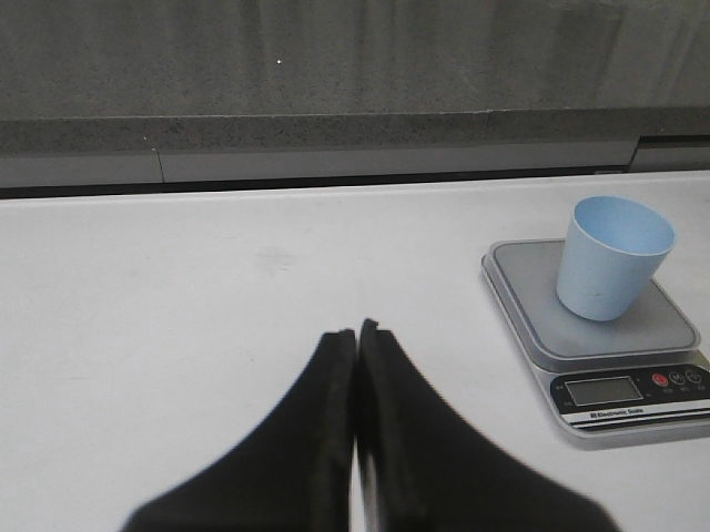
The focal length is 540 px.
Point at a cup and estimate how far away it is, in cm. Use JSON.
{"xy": [602, 288], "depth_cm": 42.3}
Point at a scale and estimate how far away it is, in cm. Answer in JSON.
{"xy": [625, 381], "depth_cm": 42.4}
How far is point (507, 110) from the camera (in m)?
0.62
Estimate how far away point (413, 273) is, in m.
0.54
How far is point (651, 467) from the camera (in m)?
0.39
